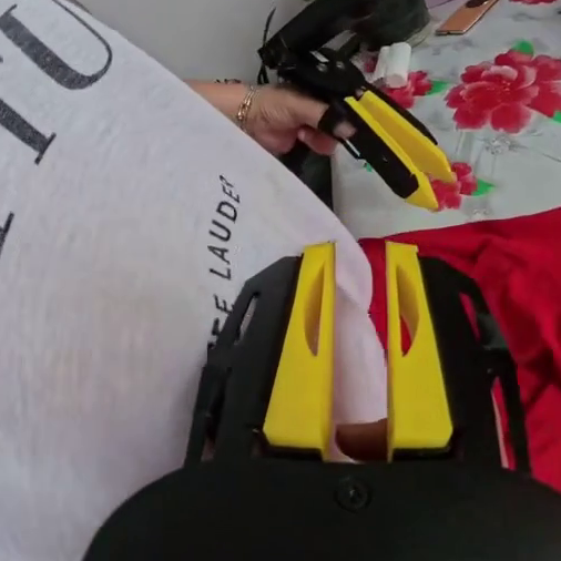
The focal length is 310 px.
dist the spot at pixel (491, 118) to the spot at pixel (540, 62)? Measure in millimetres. 158
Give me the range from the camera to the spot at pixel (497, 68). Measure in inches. 14.0
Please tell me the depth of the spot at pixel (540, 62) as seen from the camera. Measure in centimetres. 29.8
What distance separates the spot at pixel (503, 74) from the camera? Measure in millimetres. 342
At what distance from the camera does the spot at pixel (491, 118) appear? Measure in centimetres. 33.6
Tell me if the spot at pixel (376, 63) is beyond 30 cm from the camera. Yes
